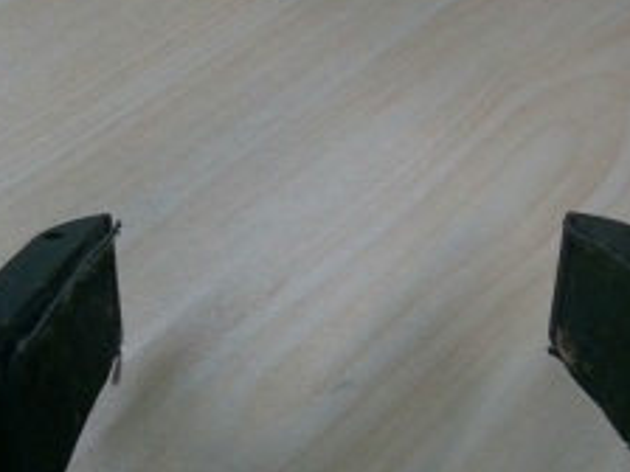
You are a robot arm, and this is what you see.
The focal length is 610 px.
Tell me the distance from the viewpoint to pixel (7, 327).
2.5 inches

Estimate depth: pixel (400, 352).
4.8 inches

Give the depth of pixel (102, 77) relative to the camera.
5.8 inches

